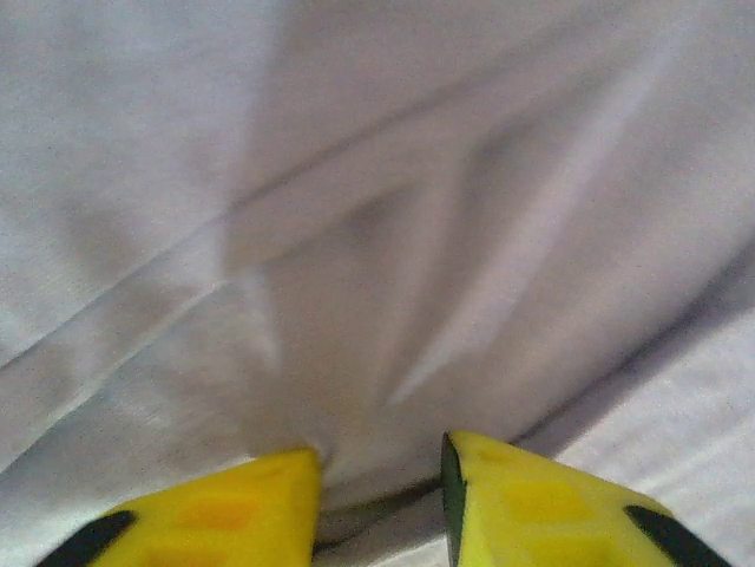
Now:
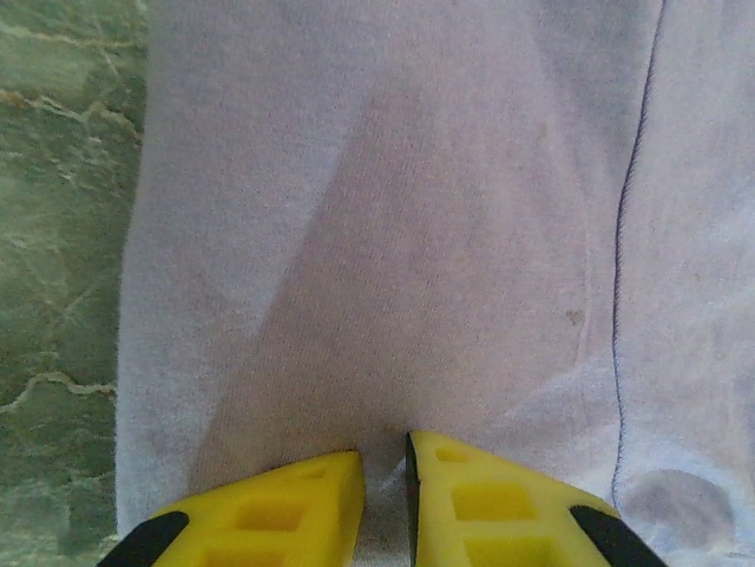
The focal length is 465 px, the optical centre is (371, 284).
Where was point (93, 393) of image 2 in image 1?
out of view
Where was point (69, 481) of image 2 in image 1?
out of view
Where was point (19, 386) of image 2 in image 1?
out of view
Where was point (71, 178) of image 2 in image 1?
out of view
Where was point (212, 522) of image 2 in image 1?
on the gripper
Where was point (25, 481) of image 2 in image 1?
out of view
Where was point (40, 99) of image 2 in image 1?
out of view
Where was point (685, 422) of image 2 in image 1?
out of view
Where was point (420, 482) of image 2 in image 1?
on the gripper
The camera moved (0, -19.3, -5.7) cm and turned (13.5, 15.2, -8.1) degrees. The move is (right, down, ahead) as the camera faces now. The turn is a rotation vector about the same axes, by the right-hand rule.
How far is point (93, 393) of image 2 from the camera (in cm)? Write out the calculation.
Same point in image 1: out of view, so can't triangulate
Depth ≈ 7.0 cm
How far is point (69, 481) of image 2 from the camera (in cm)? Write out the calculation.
Same point in image 1: out of view, so can't triangulate
Depth ≈ 7.1 cm
